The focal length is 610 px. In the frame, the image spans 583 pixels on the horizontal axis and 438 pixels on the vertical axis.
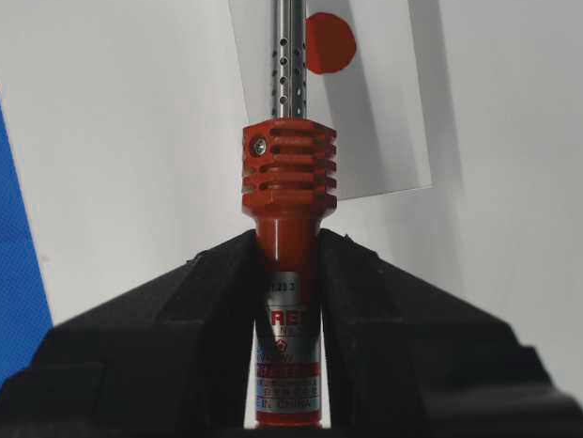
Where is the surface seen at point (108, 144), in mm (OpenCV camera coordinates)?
(-66, -27, 219)

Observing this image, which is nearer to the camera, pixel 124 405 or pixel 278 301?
pixel 124 405

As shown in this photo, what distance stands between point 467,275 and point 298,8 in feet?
0.38

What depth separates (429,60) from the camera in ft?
0.71

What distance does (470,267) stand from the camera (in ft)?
0.72

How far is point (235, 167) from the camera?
0.22m

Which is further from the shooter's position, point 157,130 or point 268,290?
point 157,130

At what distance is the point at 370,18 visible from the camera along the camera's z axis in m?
0.19

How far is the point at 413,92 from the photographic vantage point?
0.647ft

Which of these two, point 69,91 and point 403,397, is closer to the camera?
point 403,397

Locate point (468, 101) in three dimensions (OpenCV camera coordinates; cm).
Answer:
(6.3, -4.2, 21.7)

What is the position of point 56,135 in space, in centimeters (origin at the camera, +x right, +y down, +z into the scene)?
(-8.4, -3.0, 21.9)

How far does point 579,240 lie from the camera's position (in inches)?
8.70

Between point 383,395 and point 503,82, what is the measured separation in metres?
0.17

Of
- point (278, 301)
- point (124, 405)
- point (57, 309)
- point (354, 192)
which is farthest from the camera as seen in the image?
point (57, 309)

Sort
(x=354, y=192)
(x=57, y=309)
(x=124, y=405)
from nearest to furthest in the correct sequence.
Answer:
1. (x=124, y=405)
2. (x=354, y=192)
3. (x=57, y=309)

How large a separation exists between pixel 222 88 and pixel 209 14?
0.085 ft

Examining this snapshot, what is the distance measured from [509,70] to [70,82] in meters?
0.16

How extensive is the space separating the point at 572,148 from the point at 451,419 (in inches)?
7.09

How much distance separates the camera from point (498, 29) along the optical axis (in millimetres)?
216

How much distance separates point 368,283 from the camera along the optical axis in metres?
0.10

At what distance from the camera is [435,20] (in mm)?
215

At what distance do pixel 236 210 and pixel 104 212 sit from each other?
4.8 centimetres
